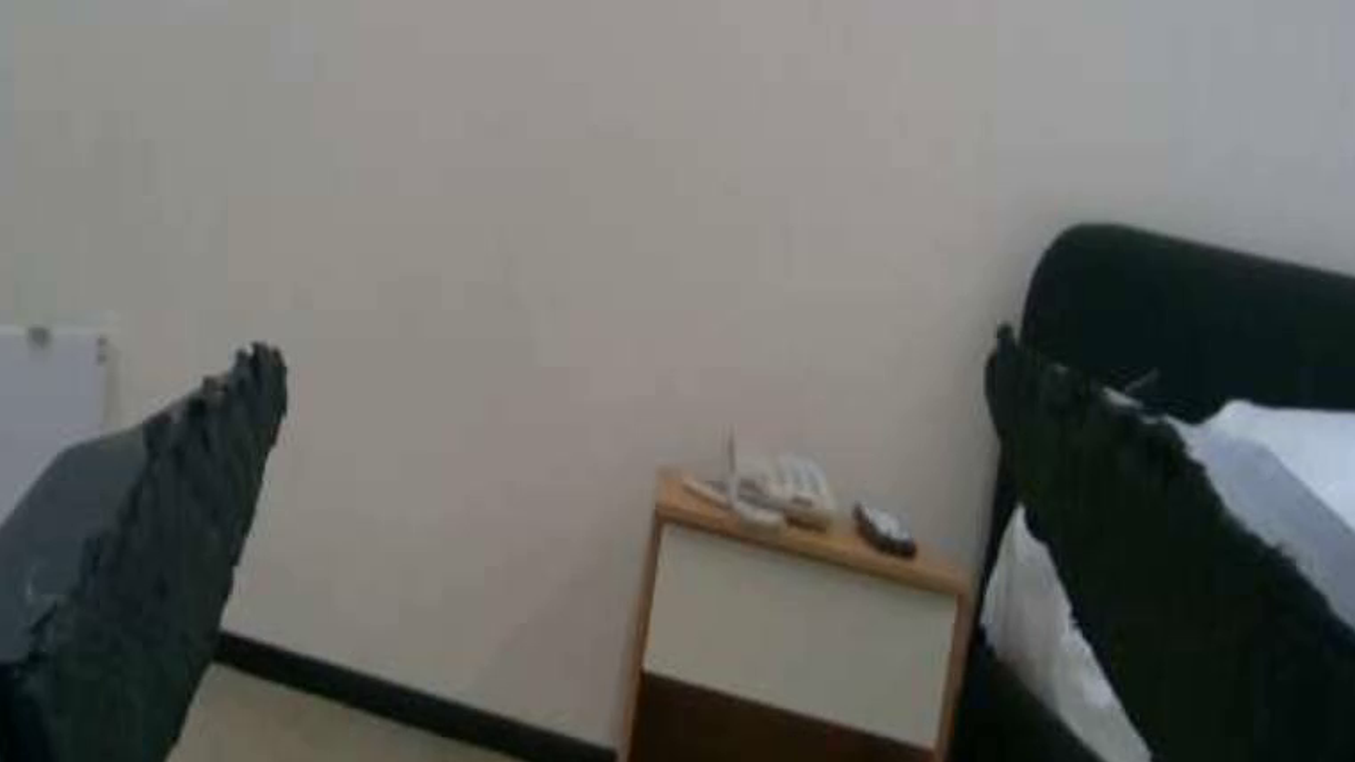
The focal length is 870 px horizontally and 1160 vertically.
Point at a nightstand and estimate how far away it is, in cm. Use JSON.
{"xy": [798, 654], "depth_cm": 105.7}
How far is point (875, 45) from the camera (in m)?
1.360
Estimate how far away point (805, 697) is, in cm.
105.8
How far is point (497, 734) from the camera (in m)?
1.475
